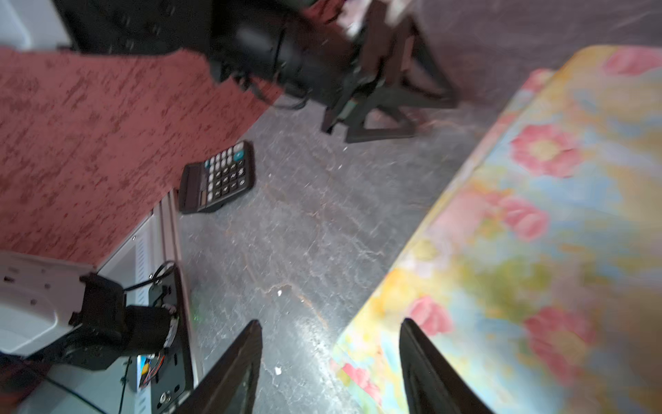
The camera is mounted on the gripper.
I'm aiming for the black calculator @ column 218, row 177: left or right from here?
left
If we only count the gripper's forward direction, how far is the black calculator @ column 218, row 177 from the fingertips?
35.4 cm
